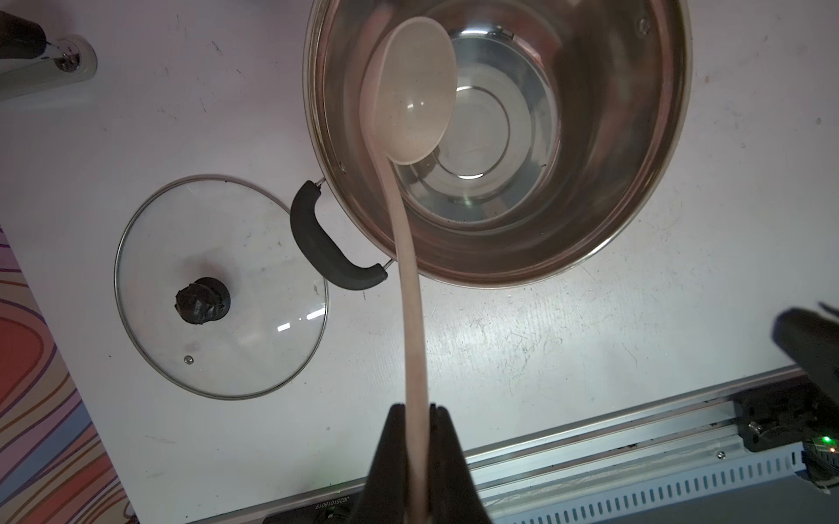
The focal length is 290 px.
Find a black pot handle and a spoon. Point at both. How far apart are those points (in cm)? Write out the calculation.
Black pot handle: at (351, 277), depth ≈ 20.7 cm
Spoon: at (409, 86), depth ≈ 21.2 cm
Difference across the image ≈ 13.5 cm
Depth difference = 21.2 - 20.7 = 0.5 cm
Straight-line distance = sqrt(difference across the image^2 + depth difference^2) = sqrt(13.5^2 + 0.5^2) = 13.5 cm
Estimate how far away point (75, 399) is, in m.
0.387
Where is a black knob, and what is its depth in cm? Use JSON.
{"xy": [202, 301], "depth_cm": 29.5}
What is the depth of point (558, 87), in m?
0.306
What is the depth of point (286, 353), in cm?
35.6
